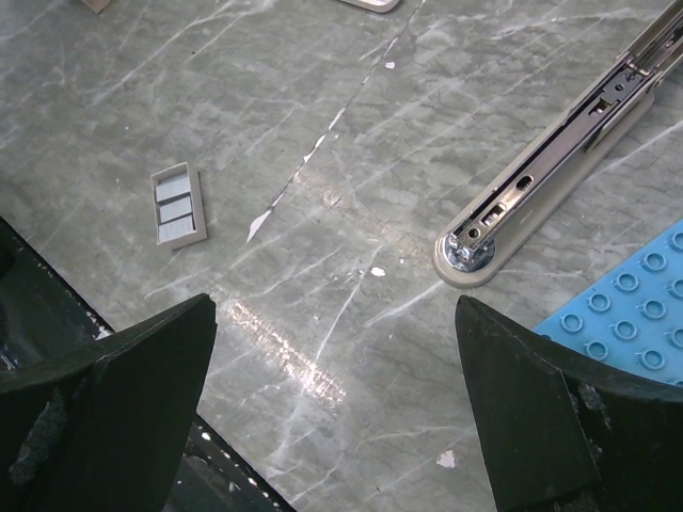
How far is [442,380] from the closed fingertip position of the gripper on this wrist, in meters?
0.107

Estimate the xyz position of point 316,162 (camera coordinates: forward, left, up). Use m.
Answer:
(0.278, 0.022, 0.060)

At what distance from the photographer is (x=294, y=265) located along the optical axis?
0.263 metres

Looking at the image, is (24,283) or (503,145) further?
(24,283)

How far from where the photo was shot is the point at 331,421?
0.768 feet

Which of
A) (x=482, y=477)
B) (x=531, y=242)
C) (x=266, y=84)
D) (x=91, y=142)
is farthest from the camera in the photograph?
(x=91, y=142)

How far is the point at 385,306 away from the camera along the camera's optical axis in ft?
0.797

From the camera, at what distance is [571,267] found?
0.735 feet

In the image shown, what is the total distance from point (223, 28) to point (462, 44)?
18.7 centimetres

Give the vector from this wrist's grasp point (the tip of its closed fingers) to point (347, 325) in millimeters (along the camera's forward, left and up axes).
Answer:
(96, -4, -24)

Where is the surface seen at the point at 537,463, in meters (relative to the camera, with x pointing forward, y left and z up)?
(0.084, -0.038, -0.042)

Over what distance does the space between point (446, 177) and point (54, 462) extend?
0.748 feet

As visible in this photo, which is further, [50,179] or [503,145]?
[50,179]

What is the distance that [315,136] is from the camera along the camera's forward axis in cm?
28.3

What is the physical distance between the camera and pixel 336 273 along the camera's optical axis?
25.5 cm

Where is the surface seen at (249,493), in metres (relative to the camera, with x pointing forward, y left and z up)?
(0.234, 0.056, -0.135)

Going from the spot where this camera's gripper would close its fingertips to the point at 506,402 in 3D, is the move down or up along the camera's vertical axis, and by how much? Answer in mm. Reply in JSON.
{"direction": "down", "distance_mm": 18}

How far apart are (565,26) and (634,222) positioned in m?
0.132

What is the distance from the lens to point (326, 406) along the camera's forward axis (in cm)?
23.7

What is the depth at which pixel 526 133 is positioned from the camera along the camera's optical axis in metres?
0.248

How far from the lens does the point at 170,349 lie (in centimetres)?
11.2

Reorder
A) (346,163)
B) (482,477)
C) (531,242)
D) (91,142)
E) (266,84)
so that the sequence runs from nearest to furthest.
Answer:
(482,477), (531,242), (346,163), (266,84), (91,142)

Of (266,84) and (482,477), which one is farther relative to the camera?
(266,84)

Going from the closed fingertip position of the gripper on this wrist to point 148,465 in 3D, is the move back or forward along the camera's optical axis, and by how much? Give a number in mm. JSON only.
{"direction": "back", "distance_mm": 47}

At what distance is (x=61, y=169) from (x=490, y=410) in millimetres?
366

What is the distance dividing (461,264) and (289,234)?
108 millimetres

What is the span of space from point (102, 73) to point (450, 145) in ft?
0.977
